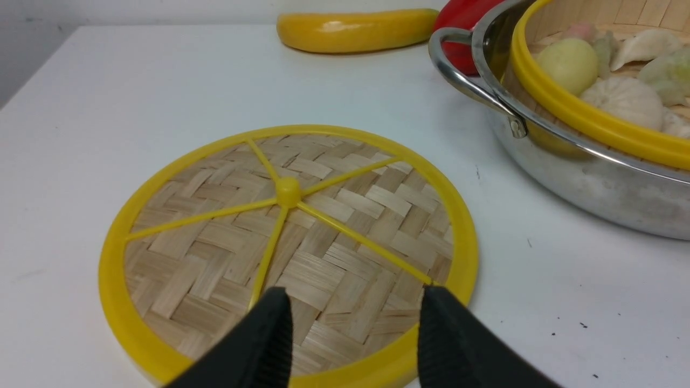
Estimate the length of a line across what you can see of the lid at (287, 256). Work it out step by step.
Actual size: about 21.3 cm
Edges: (102, 256), (477, 256)
Size in pixels = 477 - 102 = 375 px
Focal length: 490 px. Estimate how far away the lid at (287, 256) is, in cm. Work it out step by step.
Depth = focal length * actual size / size in pixels = 490 * 21.3 / 375 = 27.8 cm
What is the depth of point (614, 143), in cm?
27.9
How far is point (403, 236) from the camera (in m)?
0.279
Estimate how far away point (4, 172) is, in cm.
35.8
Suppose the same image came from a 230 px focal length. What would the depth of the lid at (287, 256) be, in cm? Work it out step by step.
Depth = focal length * actual size / size in pixels = 230 * 21.3 / 375 = 13.1 cm
